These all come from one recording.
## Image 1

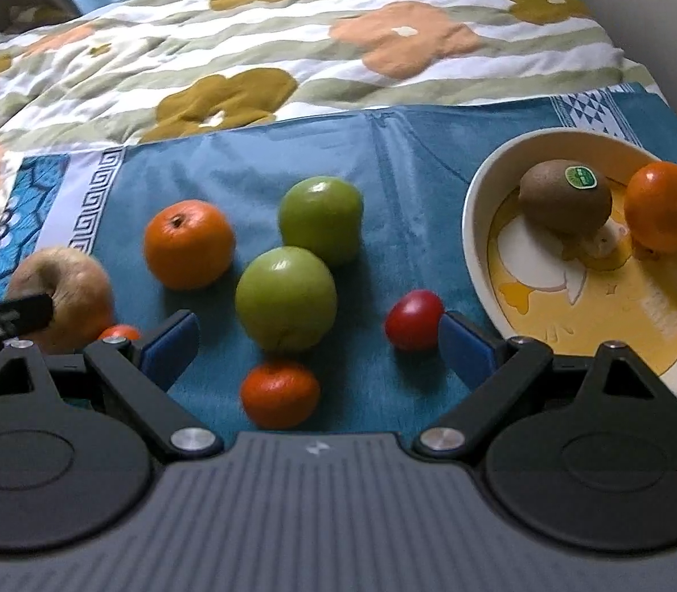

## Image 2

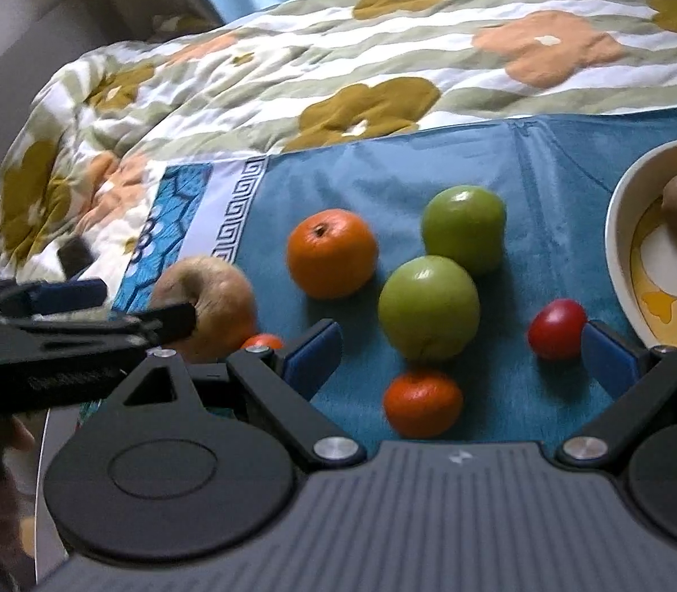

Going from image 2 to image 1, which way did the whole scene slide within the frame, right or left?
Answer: left
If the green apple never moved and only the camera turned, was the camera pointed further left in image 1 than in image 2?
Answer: no
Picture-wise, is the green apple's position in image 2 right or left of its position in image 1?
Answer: right
